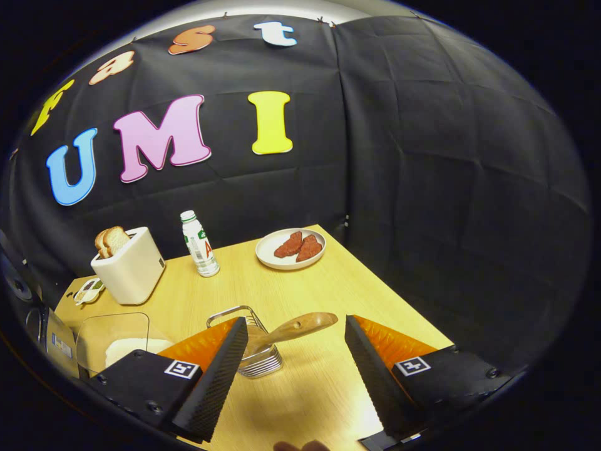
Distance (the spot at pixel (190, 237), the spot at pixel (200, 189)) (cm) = 30.0
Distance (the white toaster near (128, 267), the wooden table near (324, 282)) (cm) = 48.4
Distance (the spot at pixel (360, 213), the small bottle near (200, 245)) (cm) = 70.8
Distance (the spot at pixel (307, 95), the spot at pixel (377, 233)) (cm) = 76.9
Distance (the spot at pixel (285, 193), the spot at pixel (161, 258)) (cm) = 55.7
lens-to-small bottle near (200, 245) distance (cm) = 47.1
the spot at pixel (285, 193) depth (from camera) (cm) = 83.1
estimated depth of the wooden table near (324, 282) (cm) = 44.0
